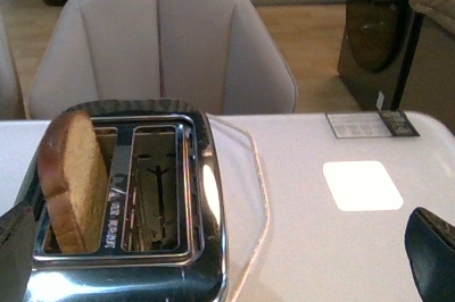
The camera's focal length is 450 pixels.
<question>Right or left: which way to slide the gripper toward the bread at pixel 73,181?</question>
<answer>Left.</answer>
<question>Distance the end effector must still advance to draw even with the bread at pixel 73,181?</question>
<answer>6.8 in.</answer>
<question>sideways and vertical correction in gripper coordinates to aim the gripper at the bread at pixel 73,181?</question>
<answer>3.3 in to the left, 4.8 in down.</answer>
